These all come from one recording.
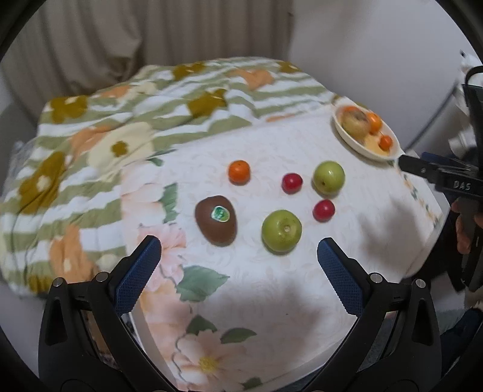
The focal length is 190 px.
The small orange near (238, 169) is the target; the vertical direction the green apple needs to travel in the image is up.
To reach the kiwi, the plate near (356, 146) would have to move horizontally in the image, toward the left.
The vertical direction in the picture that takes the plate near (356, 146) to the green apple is down.
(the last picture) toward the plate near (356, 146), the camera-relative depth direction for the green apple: farther
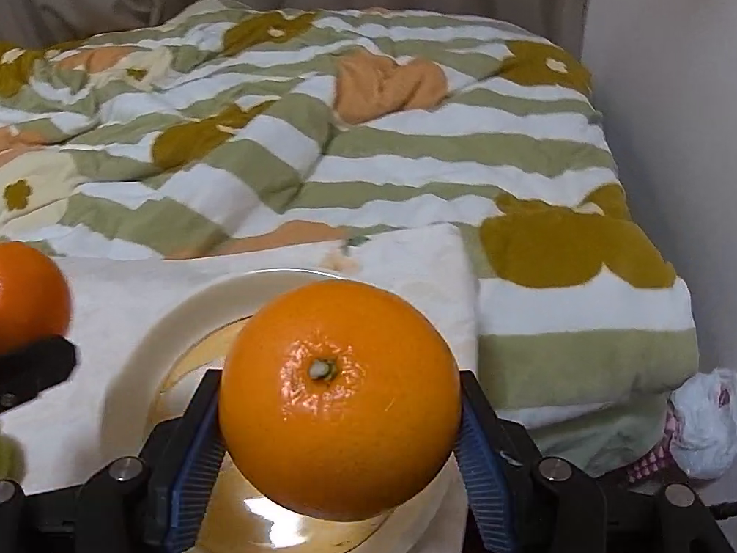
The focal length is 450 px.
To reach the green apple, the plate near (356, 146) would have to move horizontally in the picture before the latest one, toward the left.
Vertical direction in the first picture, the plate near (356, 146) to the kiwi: down.
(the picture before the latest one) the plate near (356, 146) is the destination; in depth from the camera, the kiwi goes farther
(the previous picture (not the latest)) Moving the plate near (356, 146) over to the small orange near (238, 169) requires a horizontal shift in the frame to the left.
